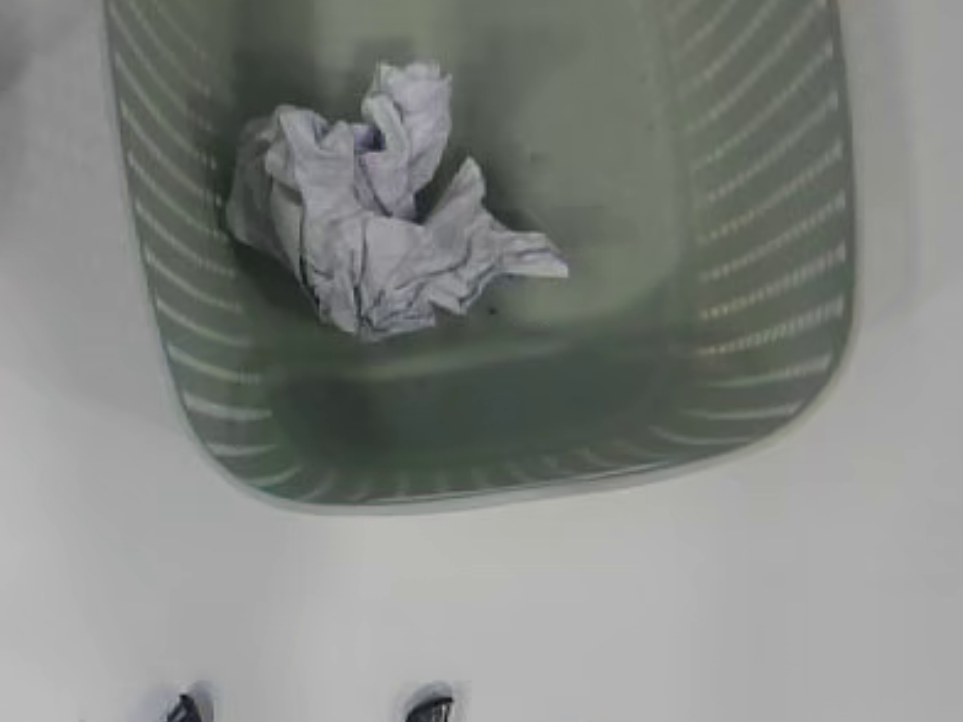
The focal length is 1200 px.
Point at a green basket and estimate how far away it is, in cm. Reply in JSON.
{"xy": [654, 119], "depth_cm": 34.2}
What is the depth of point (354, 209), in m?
0.304
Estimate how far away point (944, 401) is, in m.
0.337
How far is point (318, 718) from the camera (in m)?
0.348
